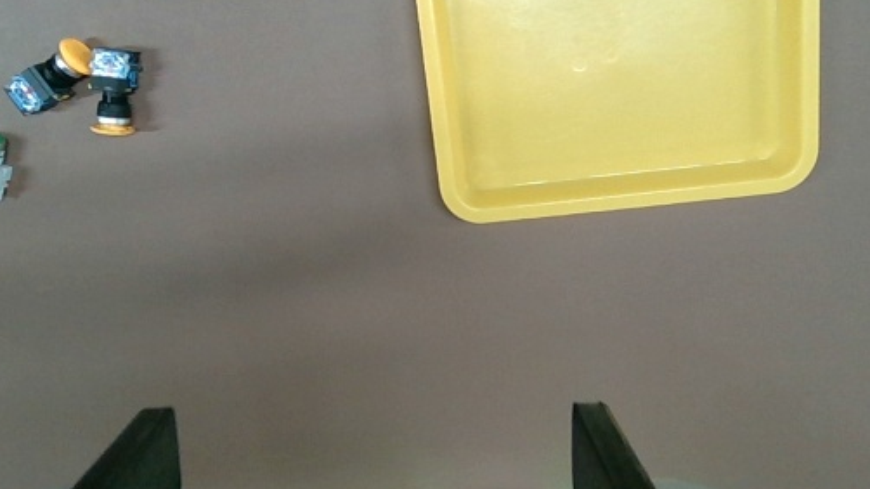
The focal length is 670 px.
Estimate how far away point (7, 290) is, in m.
0.692
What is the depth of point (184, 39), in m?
0.619
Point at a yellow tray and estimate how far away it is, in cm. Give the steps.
Location: (621, 49)
Edges: (427, 71), (817, 30)
Size in the image = √((817 − 427)² + (71 − 30)²) = 392 px
Physical size ≈ 33.3 cm
Depth = focal length × physical size ÷ size in the image = 670 × 33.3 ÷ 392 = 56.9 cm
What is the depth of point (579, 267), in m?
0.646
